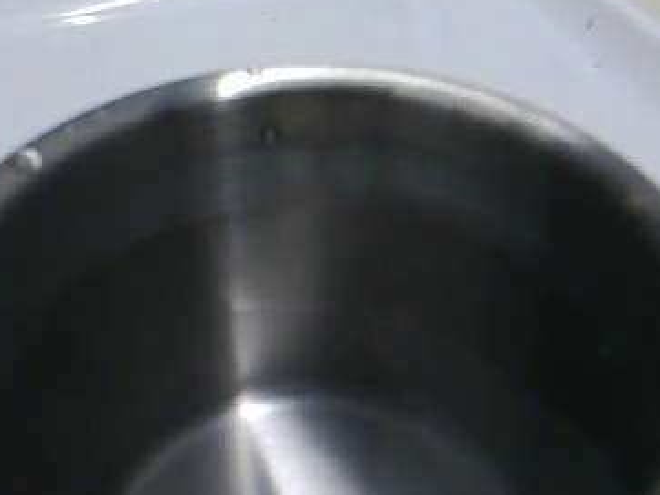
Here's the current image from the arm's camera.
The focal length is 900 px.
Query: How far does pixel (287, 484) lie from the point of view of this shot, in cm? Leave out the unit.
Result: 14.0
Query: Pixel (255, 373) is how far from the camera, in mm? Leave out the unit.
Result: 143
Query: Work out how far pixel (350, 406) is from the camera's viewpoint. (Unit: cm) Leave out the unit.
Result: 14.5
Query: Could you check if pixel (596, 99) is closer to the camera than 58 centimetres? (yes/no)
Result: Yes.
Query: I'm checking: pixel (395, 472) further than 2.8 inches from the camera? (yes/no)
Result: Yes.
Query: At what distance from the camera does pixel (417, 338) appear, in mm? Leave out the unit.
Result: 141
